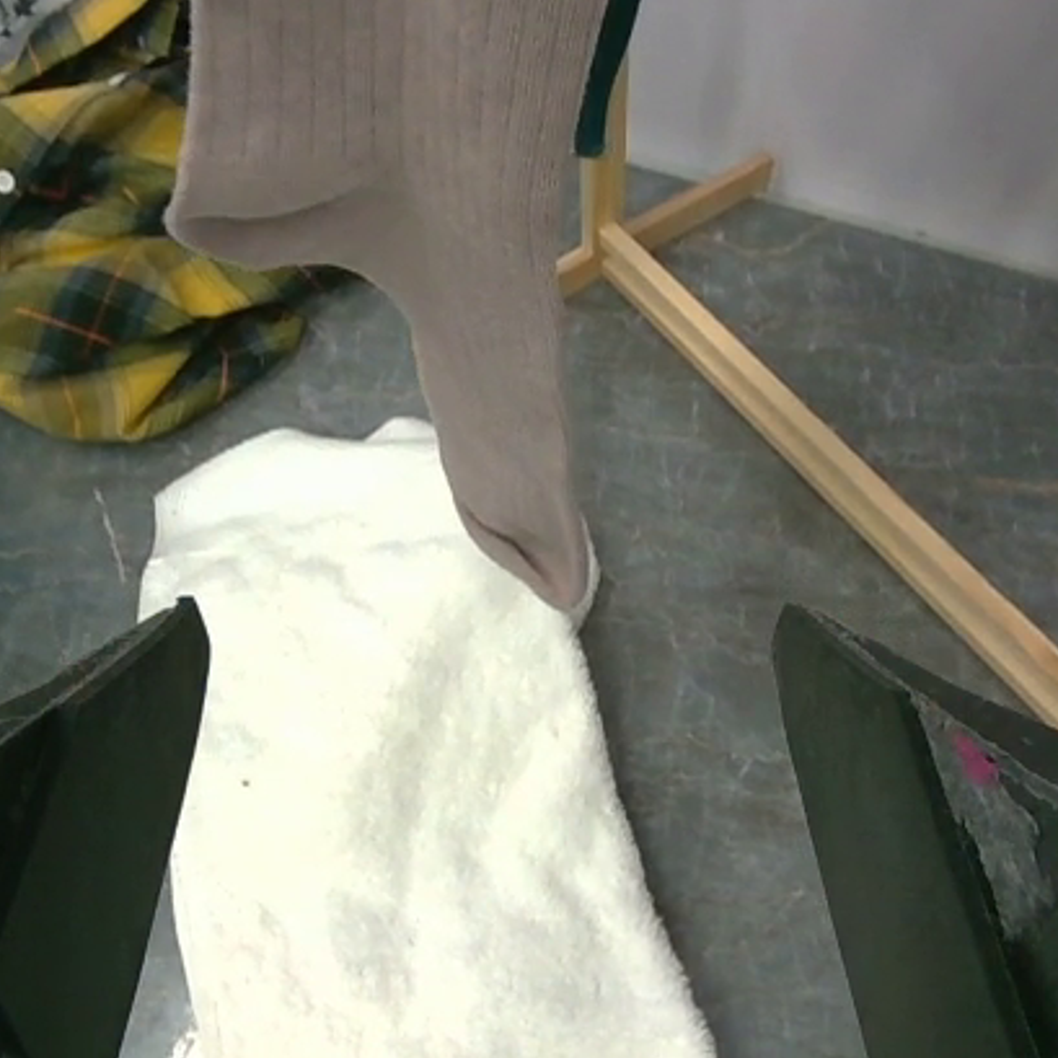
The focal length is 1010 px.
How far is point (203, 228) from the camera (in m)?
0.208
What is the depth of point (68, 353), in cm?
56.9
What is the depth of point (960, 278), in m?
0.633
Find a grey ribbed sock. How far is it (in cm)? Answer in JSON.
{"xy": [394, 24], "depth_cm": 18.2}
